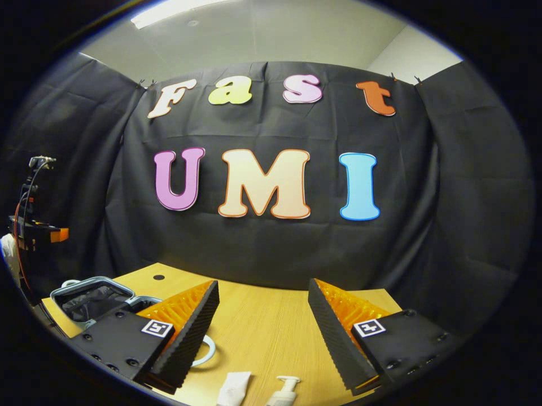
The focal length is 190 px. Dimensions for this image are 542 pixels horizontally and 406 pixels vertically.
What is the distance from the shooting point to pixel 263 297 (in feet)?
2.001

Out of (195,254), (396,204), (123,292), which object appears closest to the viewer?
(123,292)

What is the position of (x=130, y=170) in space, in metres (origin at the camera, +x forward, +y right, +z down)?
(0.832, -0.838, -0.235)

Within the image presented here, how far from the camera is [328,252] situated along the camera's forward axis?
690mm

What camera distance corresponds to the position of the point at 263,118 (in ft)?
2.558

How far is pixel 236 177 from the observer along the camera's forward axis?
2.486ft

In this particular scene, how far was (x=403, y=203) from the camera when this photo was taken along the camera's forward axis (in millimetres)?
642

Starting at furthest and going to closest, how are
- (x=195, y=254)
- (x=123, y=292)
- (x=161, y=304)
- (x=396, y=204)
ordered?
(x=195, y=254) → (x=396, y=204) → (x=123, y=292) → (x=161, y=304)

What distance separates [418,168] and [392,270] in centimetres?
55.3

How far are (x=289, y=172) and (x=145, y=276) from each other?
86.1 cm

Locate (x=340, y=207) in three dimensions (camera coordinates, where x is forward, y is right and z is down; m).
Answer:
(0.697, 0.283, 0.021)

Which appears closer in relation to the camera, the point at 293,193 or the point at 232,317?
the point at 232,317

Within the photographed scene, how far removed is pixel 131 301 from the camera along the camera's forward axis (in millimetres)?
344

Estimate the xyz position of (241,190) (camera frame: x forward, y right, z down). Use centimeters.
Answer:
(75.3, -12.2, -5.8)

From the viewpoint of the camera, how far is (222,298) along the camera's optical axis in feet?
1.912

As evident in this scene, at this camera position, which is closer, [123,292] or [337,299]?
[337,299]

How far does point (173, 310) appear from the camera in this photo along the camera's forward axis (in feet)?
0.280

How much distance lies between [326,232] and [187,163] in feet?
2.334

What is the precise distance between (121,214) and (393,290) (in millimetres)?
1586

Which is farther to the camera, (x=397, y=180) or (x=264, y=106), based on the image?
(x=264, y=106)

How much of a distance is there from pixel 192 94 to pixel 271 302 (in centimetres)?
126.2

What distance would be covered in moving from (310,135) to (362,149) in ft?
0.783

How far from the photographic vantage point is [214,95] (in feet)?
2.656
